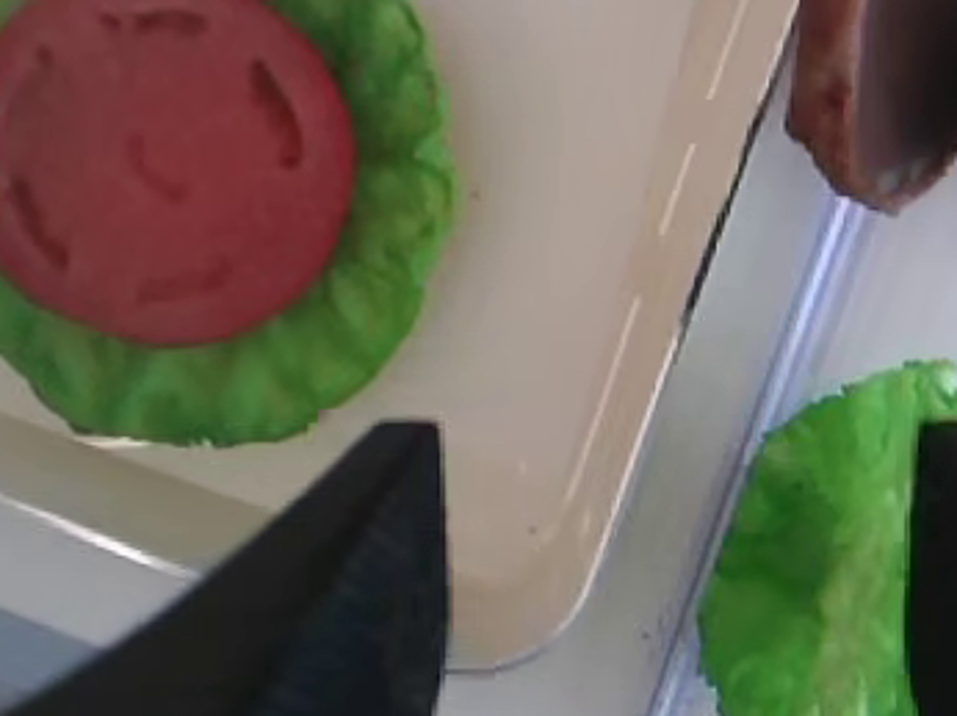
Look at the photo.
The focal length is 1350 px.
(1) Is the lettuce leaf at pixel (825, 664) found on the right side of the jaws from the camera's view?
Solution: yes
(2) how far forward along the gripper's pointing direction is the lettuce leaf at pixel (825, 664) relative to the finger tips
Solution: That'd be 12.3 cm.
